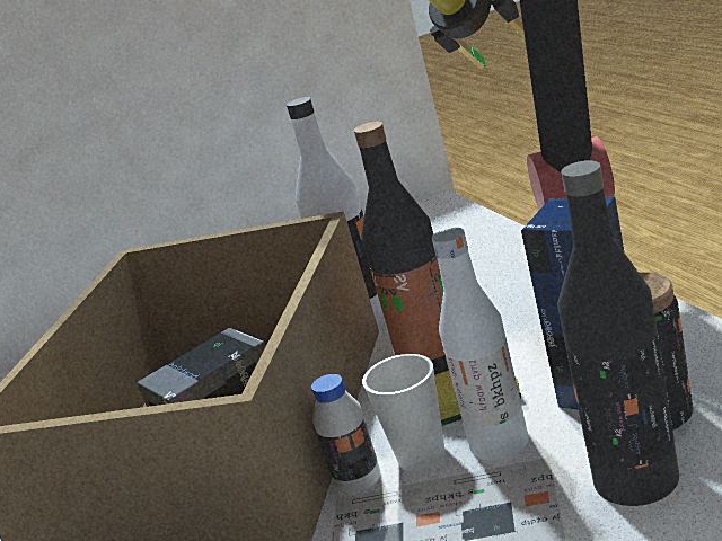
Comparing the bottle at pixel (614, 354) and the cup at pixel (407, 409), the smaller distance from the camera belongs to the bottle.
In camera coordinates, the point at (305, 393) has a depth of 95.3 centimeters.
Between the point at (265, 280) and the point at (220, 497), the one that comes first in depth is the point at (220, 497).
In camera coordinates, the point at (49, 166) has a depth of 137.5 centimeters.
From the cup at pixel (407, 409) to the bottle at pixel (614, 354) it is 22.7 centimeters.
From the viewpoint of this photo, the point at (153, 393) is 111.3 centimeters away.
